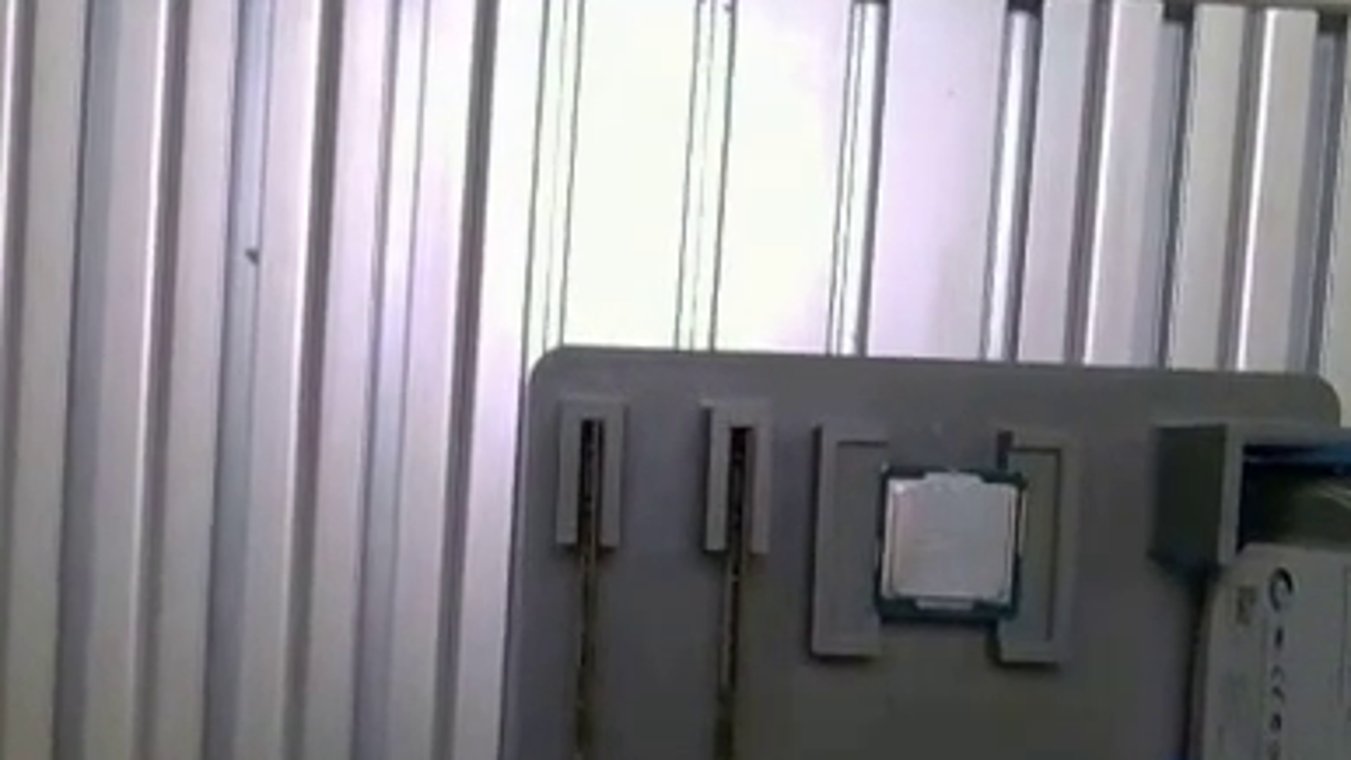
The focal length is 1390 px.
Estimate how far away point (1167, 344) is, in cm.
35.3
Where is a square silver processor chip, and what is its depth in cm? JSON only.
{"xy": [946, 523], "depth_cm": 33.8}
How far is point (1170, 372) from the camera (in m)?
0.347
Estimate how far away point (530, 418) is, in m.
0.352
